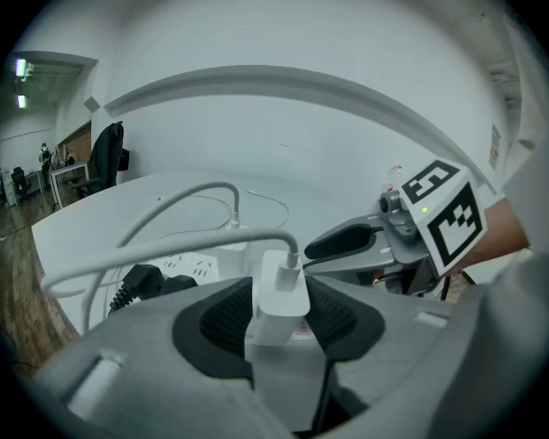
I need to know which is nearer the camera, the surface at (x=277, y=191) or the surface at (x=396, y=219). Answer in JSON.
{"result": "surface at (x=396, y=219)"}

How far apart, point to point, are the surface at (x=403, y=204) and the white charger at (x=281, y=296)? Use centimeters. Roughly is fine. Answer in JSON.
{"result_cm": 15}

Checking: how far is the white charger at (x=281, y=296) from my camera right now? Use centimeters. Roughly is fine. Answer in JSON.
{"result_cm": 8}

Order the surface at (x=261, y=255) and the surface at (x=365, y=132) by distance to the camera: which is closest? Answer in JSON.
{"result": "surface at (x=261, y=255)"}

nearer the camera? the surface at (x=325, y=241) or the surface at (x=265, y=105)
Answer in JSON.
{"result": "surface at (x=325, y=241)"}

